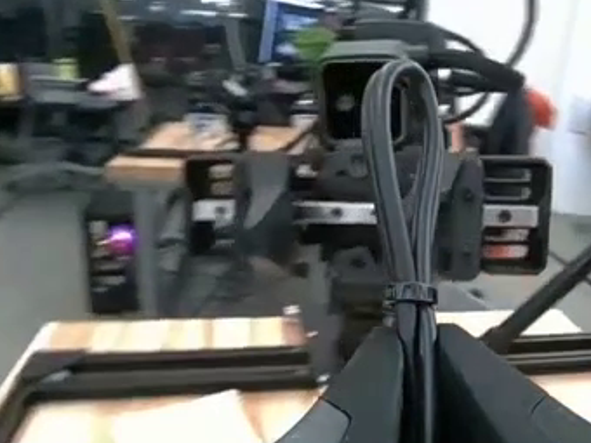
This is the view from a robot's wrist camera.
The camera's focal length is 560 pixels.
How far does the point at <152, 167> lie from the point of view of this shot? From the lens, the point at <152, 167> is about 6.0 feet away.
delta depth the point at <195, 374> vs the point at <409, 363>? The depth of the point at <195, 374> minus the depth of the point at <409, 363> comes out to 1.9 feet.
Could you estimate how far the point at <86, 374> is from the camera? Seen from the camera, the point at <86, 374> lies at a depth of 2.1 feet.
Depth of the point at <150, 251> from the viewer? The depth of the point at <150, 251> is 7.2 feet.
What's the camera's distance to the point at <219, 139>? The point at <219, 139> lies at roughly 7.1 feet from the camera.
